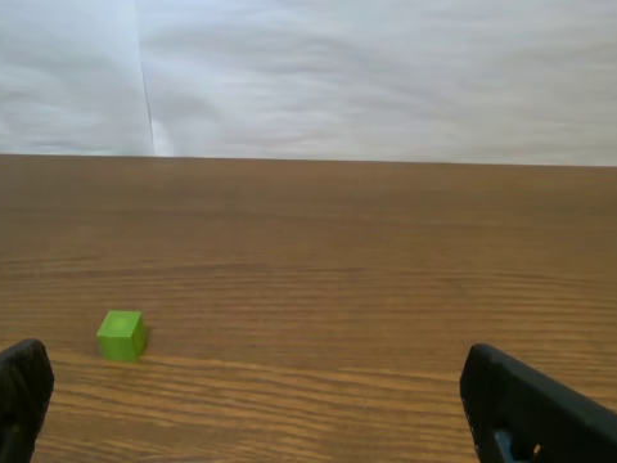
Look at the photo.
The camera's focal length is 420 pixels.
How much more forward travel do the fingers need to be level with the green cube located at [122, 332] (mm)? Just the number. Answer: 162
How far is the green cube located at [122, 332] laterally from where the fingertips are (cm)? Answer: 9.9 to the left
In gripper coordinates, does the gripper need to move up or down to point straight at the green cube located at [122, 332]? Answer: down
